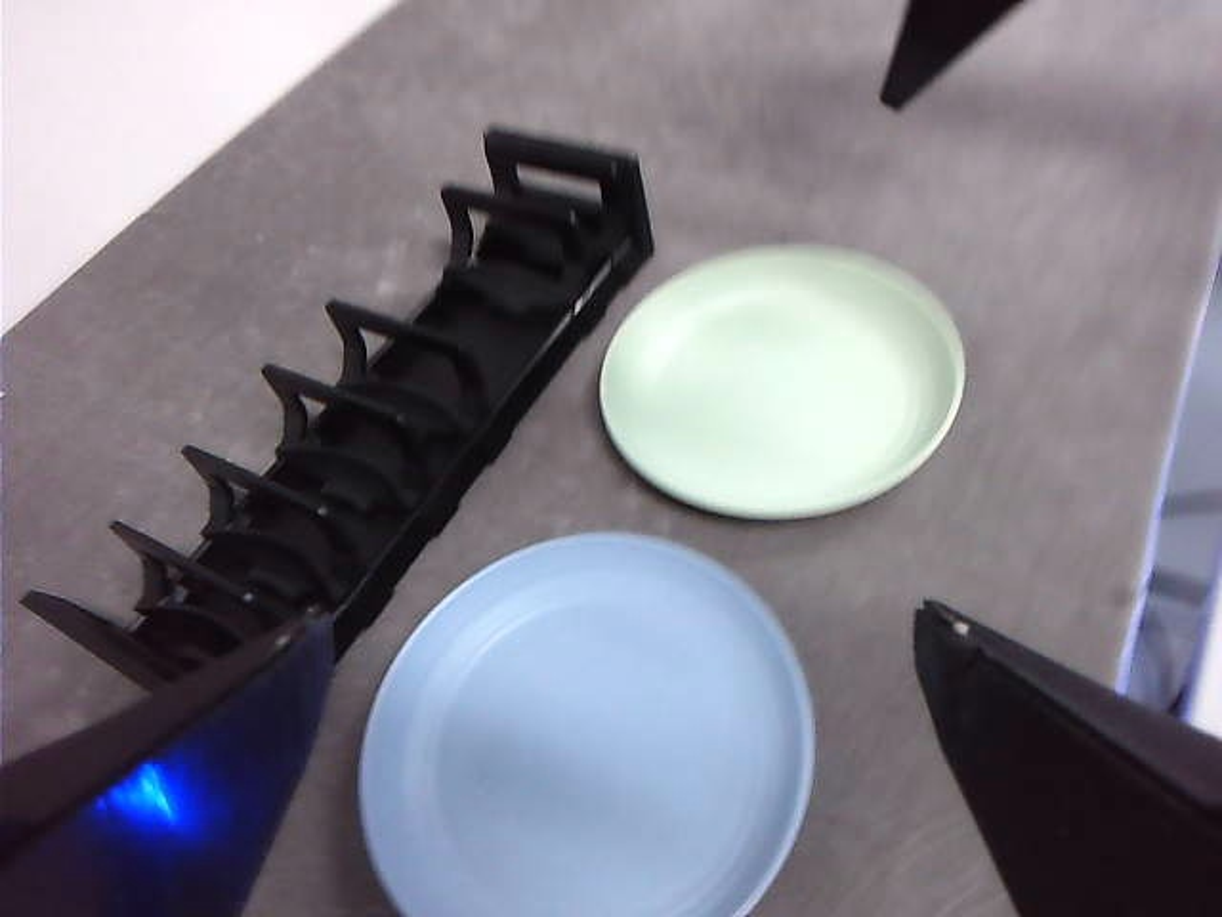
Not the length, the width: how wide is the pale green plate at (783, 383)? Reply in plain English.
The real-world width of the pale green plate at (783, 383) is close to 8.1 inches.
